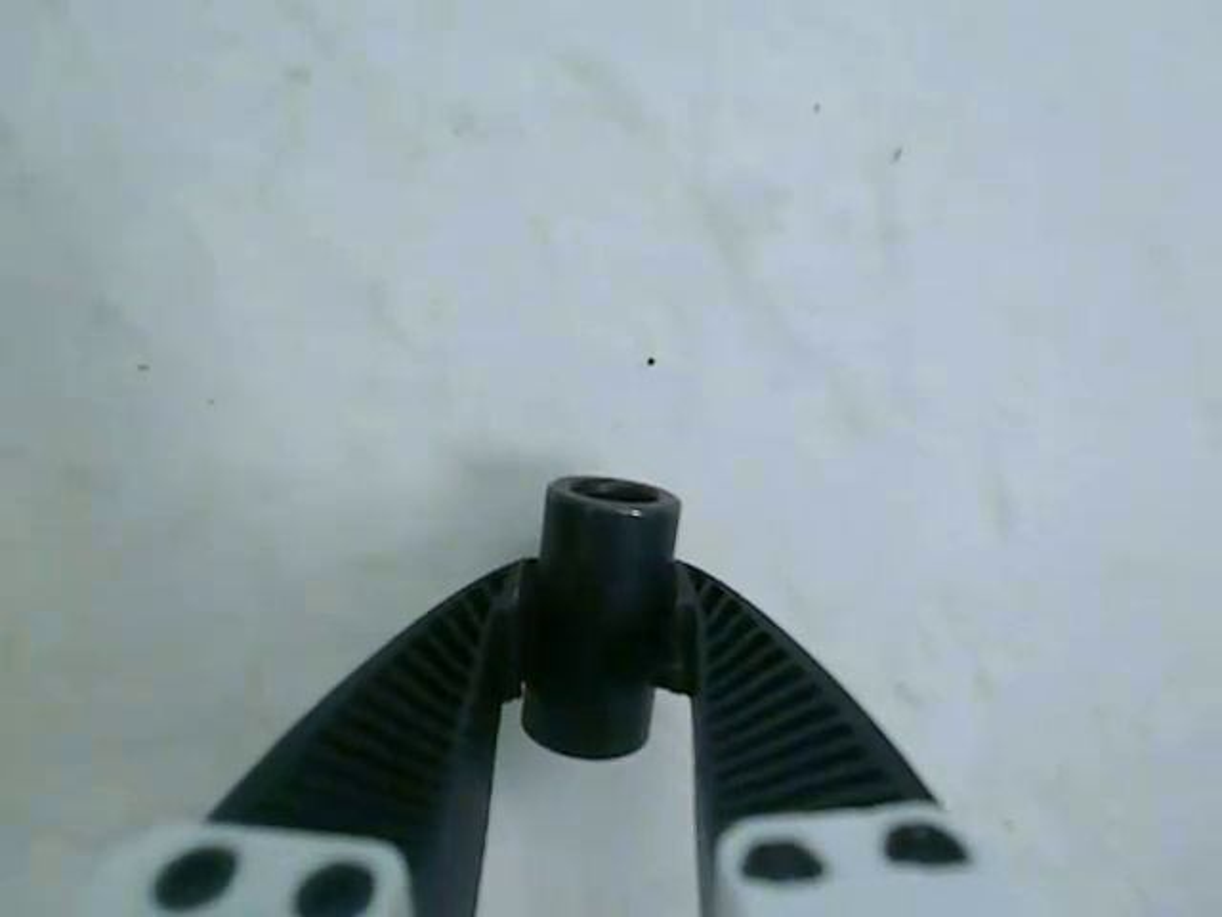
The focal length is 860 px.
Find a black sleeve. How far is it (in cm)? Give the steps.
Pixel: (600, 612)
Edges: (581, 758), (621, 480)
Apparent size = √((621 − 581)² + (758 − 480)²) = 281 px
Actual size ≈ 3.9 cm
Depth = focal length × actual size ÷ apparent size = 860 × 3.9 ÷ 281 = 11.9 cm
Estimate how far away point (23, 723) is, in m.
0.129
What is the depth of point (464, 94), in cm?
13.3
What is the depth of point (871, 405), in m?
0.138
